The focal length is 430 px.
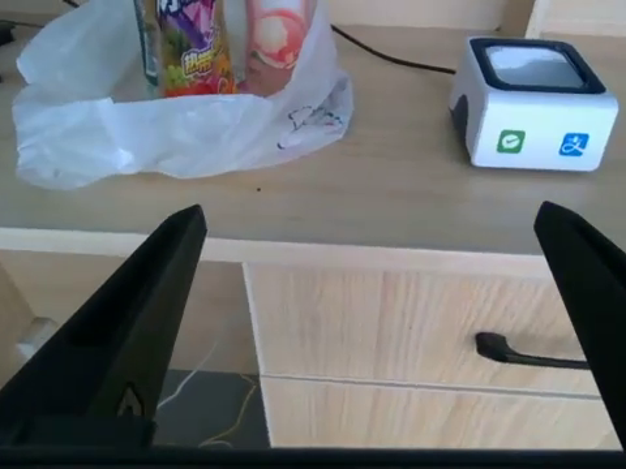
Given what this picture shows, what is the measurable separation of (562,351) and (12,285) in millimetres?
1186

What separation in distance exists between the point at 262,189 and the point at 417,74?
0.868 ft

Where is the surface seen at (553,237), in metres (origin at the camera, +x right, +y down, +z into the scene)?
(0.065, 0.001, 0.112)

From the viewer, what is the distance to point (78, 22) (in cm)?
36.8

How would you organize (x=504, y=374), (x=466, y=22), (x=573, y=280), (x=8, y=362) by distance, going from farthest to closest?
(x=8, y=362), (x=466, y=22), (x=504, y=374), (x=573, y=280)

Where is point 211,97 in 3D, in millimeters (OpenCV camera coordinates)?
(-52, -72, 228)

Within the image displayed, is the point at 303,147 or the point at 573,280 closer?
the point at 573,280

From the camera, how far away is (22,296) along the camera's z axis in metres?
1.101

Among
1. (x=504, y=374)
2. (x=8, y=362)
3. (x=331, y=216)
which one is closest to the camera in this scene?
(x=331, y=216)

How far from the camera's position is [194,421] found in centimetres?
112.2

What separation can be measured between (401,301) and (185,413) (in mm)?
1027

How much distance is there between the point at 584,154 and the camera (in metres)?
0.297

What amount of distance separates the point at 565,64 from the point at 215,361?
3.521 ft

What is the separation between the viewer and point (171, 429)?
3.656ft

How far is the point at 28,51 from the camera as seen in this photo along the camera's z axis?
13.08 inches

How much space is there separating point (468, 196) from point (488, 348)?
10.8 cm

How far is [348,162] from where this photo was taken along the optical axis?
32.1 cm

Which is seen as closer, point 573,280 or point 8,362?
point 573,280

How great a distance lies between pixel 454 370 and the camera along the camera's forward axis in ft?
1.088

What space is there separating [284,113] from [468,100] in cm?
14.6

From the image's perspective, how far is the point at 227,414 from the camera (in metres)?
1.124

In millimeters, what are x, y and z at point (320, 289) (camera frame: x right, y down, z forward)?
(5, 36, 279)

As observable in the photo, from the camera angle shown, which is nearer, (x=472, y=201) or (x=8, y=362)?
(x=472, y=201)
